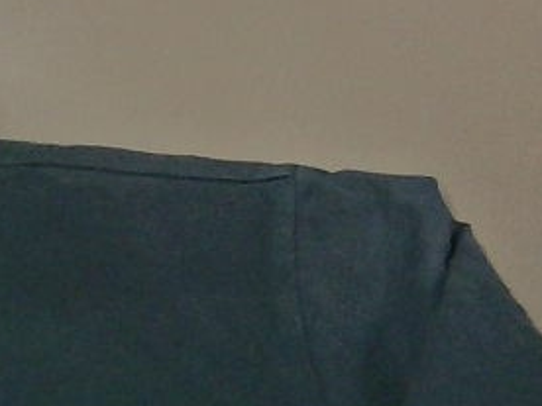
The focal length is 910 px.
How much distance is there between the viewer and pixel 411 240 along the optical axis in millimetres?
297

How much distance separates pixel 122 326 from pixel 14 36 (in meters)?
0.137

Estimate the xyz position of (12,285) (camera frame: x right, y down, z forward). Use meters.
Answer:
(-0.082, 0.026, 0.282)

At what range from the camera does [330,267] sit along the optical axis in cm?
29.5

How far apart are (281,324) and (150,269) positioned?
4.5cm

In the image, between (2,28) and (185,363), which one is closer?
(185,363)

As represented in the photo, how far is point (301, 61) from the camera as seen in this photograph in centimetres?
34.7

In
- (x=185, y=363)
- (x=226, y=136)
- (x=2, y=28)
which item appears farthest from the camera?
(x=2, y=28)

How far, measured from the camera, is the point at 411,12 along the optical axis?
0.364m

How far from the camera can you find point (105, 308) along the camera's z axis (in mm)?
278

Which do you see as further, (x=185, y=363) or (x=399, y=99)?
(x=399, y=99)

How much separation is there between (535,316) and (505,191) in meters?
0.047

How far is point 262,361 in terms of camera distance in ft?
0.888

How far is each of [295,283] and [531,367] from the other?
72 mm

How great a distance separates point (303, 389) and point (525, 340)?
66 mm

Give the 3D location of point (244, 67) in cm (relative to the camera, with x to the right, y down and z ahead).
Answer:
(-1.0, -5.1, 34.4)

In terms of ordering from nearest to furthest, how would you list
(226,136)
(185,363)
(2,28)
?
(185,363), (226,136), (2,28)

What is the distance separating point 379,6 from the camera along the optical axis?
0.365 m

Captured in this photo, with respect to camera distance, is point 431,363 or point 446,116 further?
point 446,116

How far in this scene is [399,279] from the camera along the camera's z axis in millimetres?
288

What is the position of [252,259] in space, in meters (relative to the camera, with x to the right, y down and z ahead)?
(-0.006, 0.018, 0.290)

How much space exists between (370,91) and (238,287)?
0.098 m

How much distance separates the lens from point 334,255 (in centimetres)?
29.7
